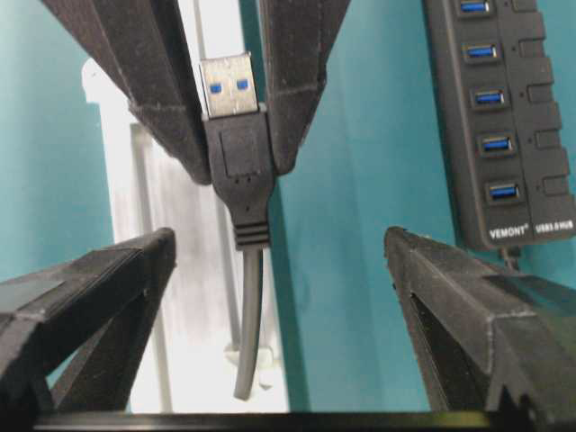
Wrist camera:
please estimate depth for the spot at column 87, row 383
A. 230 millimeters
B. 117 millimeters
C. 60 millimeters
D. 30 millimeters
B
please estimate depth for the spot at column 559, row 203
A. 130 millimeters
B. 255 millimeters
B
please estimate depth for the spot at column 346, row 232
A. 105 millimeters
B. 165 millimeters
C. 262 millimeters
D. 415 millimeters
C
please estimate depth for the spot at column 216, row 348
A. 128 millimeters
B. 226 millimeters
B
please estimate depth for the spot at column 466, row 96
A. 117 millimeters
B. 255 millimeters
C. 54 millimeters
B
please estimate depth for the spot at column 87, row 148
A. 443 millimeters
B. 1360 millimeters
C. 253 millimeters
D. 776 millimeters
C
